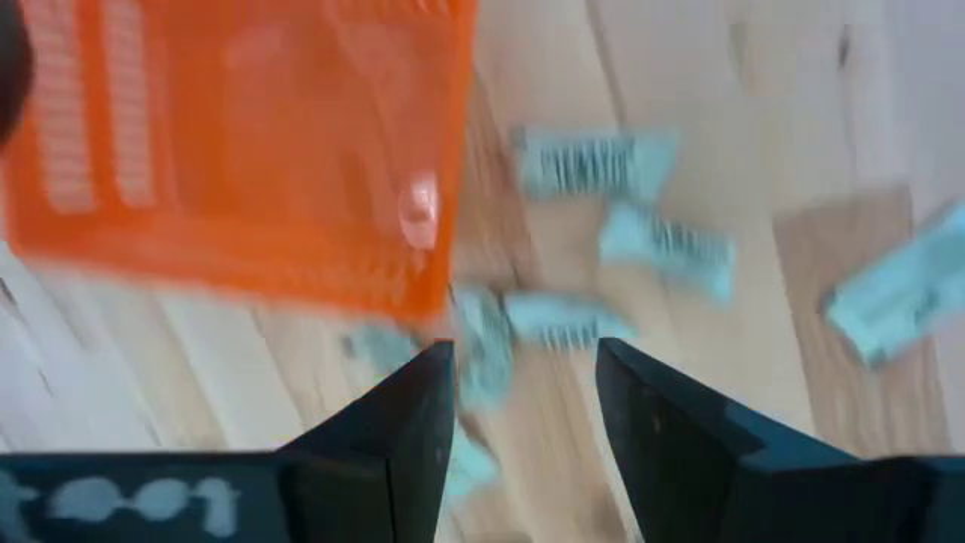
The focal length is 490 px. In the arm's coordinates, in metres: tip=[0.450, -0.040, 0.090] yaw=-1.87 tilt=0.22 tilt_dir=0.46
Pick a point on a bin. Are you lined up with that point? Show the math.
Bin: at (226, 136)
Where the gripper would land: (546, 280)
Gap right in the picture ≈ -0.132 m
Gap up in the picture ≈ 0.060 m
Picture right, in the arm's axes = (cos(yaw), sin(yaw)) = (cos(-1.87), sin(-1.87)) = (-0.295, -0.956)
Picture up, in the arm's axes = (-sin(yaw), cos(yaw)) = (0.956, -0.295)
Move = gap right * picture right + gap up * picture up = -0.132 * (-0.295, -0.956) + 0.060 * (0.956, -0.295) = (0.096, 0.108) m
Target = tip + move = (0.450, -0.040) + (0.096, 0.108) = (0.546, 0.068) m
Length of the move = sqrt(0.096^2 + 0.108^2) = 0.144 m
Lined up (within 0.02 m)? 0.144 >= 0.02, so no
